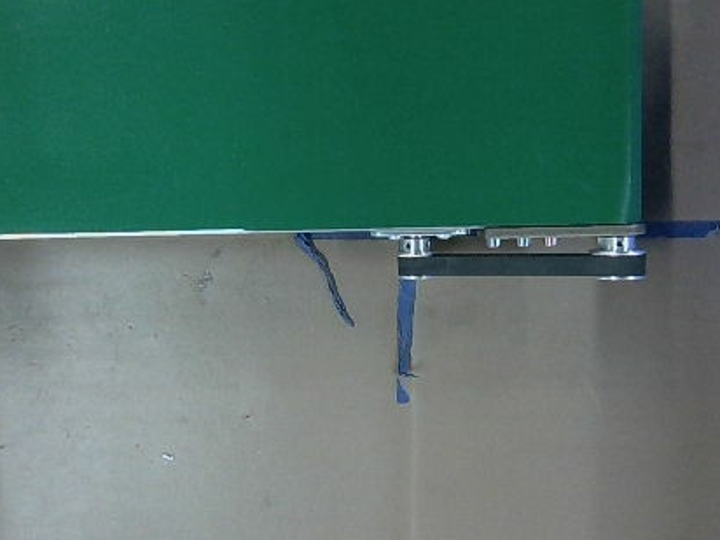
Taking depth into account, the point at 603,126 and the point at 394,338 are 0.168 metres apart.
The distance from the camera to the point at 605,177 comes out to 0.398 metres.
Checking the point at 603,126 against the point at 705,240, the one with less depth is the point at 603,126.
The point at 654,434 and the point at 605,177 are 0.173 metres apart.
